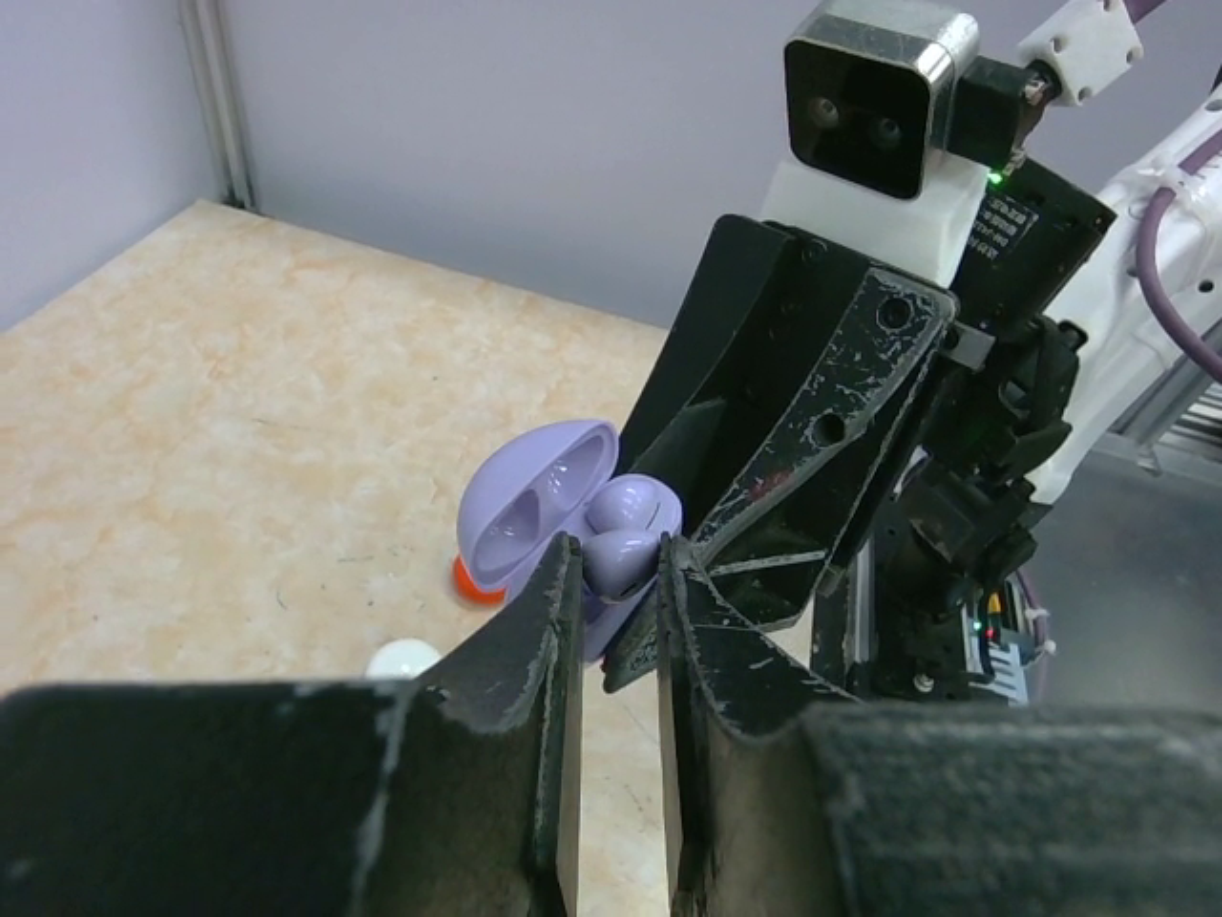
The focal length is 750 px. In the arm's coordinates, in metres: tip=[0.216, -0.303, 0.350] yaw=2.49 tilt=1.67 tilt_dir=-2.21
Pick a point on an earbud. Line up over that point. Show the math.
Earbud: pixel (617, 558)
Spot straight below the gripper: (615, 609)
Gap right in the picture ≈ -0.002 m
Gap up in the picture ≈ -0.001 m
Picture right, in the arm's axes = (cos(yaw), sin(yaw)) = (cos(2.49), sin(2.49)) = (-0.795, 0.606)
Picture up, in the arm's axes = (-sin(yaw), cos(yaw)) = (-0.606, -0.795)
Move = gap right * picture right + gap up * picture up = -0.002 * (-0.795, 0.606) + (-0.001) * (-0.606, -0.795) = (0.002, 0.000) m
New position = tip + move = (0.216, -0.303) + (0.002, 0.000) = (0.218, -0.303) m
Distance to move = sqrt(0.002^2 + 0.000^2) = 0.002 m
Lined up before the move (within 0.02 m)? 0.002 < 0.02, so yes
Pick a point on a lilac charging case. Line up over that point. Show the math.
Lilac charging case: pixel (527, 495)
Spot straight below the gripper: (615, 609)
Gap right in the picture ≈ -0.021 m
Gap up in the picture ≈ 0.011 m
Picture right, in the arm's axes = (cos(yaw), sin(yaw)) = (cos(2.49), sin(2.49)) = (-0.795, 0.606)
Picture up, in the arm's axes = (-sin(yaw), cos(yaw)) = (-0.606, -0.795)
Move = gap right * picture right + gap up * picture up = -0.021 * (-0.795, 0.606) + 0.011 * (-0.606, -0.795) = (0.010, -0.021) m
New position = tip + move = (0.216, -0.303) + (0.010, -0.021) = (0.226, -0.324) m
Distance to move = sqrt(0.010^2 + (-0.021)^2) = 0.023 m
Lined up before the move (within 0.02 m)? 0.023 >= 0.02, so no
